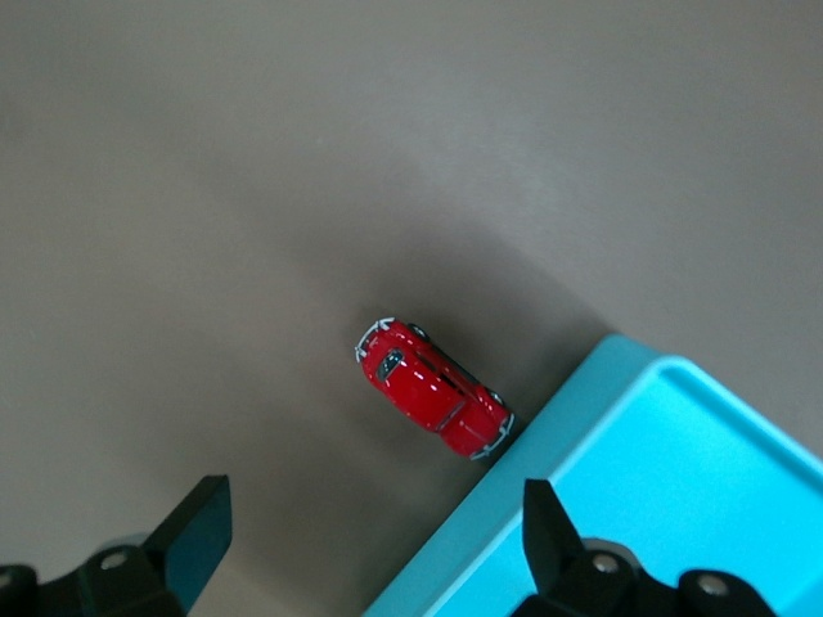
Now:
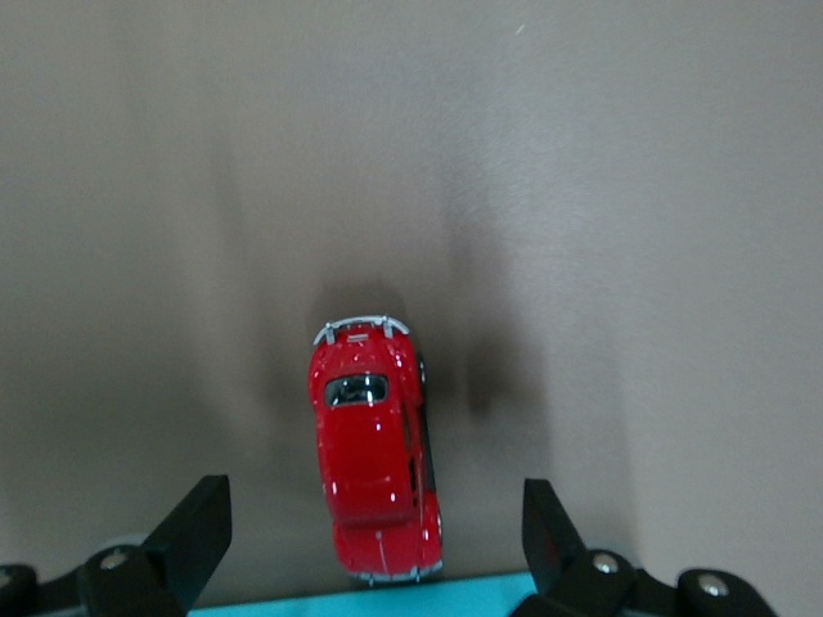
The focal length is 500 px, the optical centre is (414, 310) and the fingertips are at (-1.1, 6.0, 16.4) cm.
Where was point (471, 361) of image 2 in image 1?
[439, 307]
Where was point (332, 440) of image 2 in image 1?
[398, 396]
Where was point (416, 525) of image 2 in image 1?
[476, 403]
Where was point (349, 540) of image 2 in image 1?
[451, 438]
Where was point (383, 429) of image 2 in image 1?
[416, 371]
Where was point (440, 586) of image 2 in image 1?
[528, 428]
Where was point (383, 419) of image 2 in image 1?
[412, 367]
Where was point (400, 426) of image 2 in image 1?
[423, 365]
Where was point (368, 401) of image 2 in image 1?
[401, 364]
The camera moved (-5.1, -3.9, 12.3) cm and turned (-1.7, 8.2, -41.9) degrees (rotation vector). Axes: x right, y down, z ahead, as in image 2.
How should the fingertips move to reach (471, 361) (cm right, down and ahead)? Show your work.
Same point in image 1: (439, 307)
Lens distortion: small
With the camera's turn undone = (439, 307) rotated by (1.7, -8.2, 41.9) degrees = (374, 286)
Shift in x = 374 − 471 = -97 px
Pixels from centre = 374 − 414 = -40 px
Depth = (focal length × move right − pixels from centre × move ahead) ÷ shift = (500 × (-5.1) − (-40) × 12.3) ÷ (-97) = (-2550 − (-492)) ÷ (-97) = -2058 ÷ (-97) = 21.2 cm
Right of the camera = (x − centre x) × depth ÷ focal length = (471 − 414) × 21.2 ÷ 500 = 2.4 cm
Down from the camera = (y − centre y) × depth ÷ focal length = (361 − 310) × 21.2 ÷ 500 = 2.2 cm
Offset = (right, down, depth) − fingertips = (2.4, 2.2, 21.2) − (-1.1, 6.0, 16.4) = (3.5, -3.8, 4.8) cm
Between the fingers? no
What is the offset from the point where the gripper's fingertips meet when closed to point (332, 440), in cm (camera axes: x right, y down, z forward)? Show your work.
Same point in image 1: (398, 396)
Lens distortion: small
With the camera's turn undone = (398, 396) rotated by (1.7, -8.2, 41.9) degrees = (282, 325)
Shift in y = 325 − 440 = -115 px
Pixels from centre = 325 − 310 = 15 px
Depth = (focal length × move down − pixels from centre × move ahead) ÷ shift = (500 × (-3.9) − 15 × 12.3) ÷ (-115) = (-1950 − 184.5) ÷ (-115) = -2134.5 ÷ (-115) = 18.6 cm
Right of the camera = (x − centre x) × depth ÷ focal length = (332 − 414) × 18.6 ÷ 500 = -3.1 cm
Down from the camera = (y − centre y) × depth ÷ focal length = (440 − 310) × 18.6 ÷ 500 = 4.8 cm
Offset = (right, down, depth) − fingertips = (-3.1, 4.8, 18.6) − (-1.1, 6.0, 16.4) = (-2.0, -1.2, 2.2) cm
Between the fingers? no
